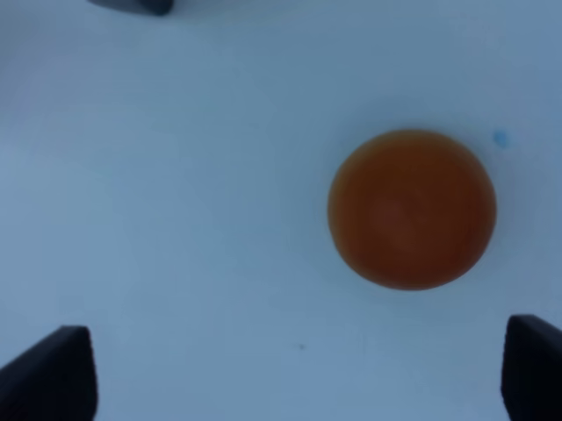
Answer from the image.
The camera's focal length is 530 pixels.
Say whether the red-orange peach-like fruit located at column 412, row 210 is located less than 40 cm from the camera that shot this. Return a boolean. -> True
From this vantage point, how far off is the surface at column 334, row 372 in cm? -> 26.1
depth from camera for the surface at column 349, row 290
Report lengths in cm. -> 25.6
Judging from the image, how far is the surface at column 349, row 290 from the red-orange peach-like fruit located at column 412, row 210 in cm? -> 6.1
